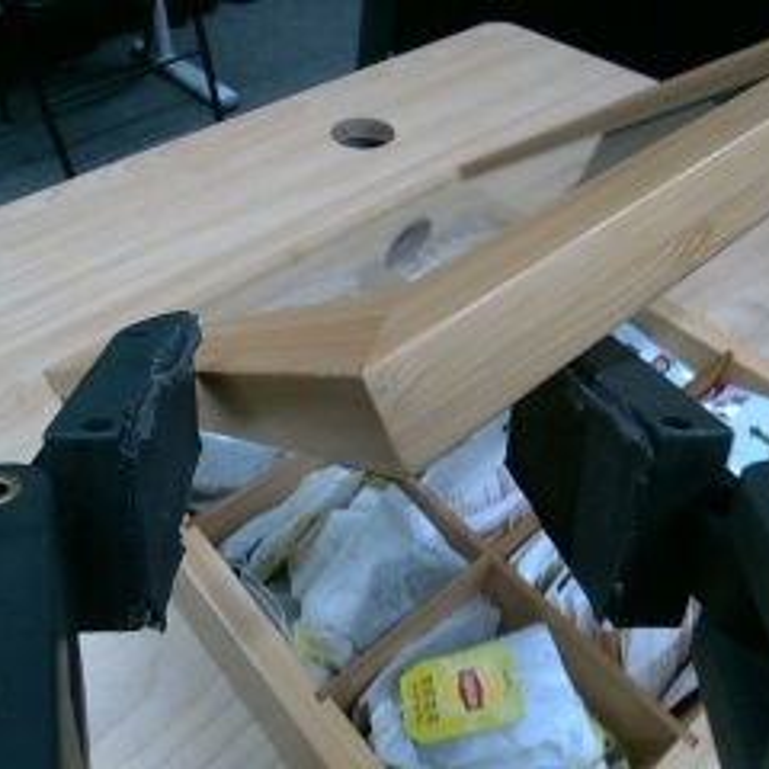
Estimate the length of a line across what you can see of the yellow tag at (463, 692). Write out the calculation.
Physical size ≈ 3.1 cm
Edge pixels: (405, 708), (513, 680)
Apparent size = √((513 − 405)² + (708 − 680)²) = 112 px
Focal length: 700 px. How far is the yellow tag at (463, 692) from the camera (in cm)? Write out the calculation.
Distance from the camera = focal length × physical size / apparent size = 700 × 3.1 / 112 = 19.4 cm
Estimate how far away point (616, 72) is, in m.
0.604
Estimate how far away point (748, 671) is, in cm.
6.9
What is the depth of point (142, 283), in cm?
42.4
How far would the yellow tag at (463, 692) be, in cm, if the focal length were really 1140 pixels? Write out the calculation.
Distance from the camera = focal length × physical size / apparent size = 1140 × 3.1 / 112 = 31.6 cm
